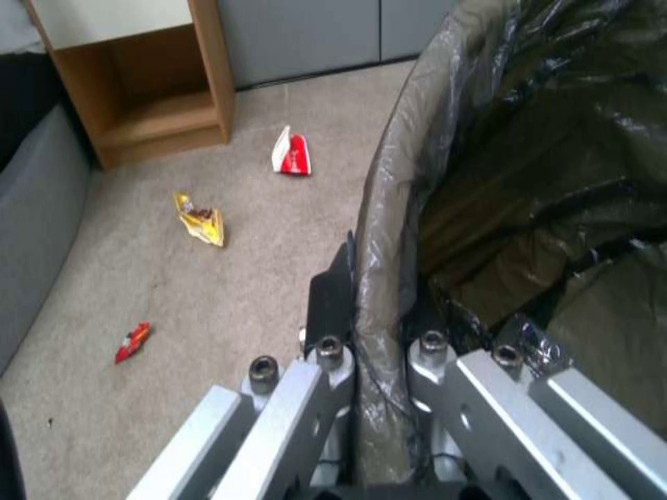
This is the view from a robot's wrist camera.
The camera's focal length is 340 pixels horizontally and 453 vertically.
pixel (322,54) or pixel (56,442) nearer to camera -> Pixel (56,442)
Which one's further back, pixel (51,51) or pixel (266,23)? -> Pixel (266,23)
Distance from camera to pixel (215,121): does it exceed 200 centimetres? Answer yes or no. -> No
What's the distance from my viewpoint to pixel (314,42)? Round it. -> Around 122 centimetres
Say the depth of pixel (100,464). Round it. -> Around 53 centimetres
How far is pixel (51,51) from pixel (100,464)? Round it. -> Around 78 centimetres
